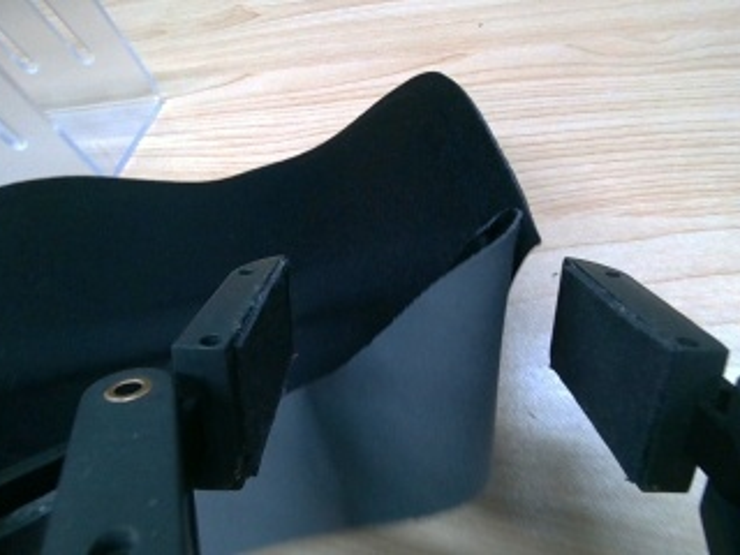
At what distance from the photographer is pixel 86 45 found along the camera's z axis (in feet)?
0.83

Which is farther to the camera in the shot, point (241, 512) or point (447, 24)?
point (447, 24)

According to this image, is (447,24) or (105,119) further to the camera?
(105,119)

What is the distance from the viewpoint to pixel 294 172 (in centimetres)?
20.6

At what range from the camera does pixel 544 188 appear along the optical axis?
6.84 inches

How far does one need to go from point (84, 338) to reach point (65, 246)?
39 mm

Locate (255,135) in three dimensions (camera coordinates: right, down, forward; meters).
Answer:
(-0.053, -0.066, 0.234)

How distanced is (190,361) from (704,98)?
0.20 m

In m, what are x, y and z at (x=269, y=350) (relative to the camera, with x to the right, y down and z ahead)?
(-0.017, 0.013, 0.087)

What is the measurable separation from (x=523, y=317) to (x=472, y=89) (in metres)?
0.11

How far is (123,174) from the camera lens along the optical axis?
9.60 inches

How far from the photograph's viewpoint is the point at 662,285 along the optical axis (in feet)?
0.47

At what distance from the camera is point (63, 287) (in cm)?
18.1

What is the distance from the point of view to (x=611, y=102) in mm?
187

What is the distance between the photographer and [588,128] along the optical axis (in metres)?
0.18

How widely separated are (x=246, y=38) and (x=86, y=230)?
16.0cm

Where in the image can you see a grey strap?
(401, 428)

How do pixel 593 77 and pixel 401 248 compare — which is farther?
pixel 593 77
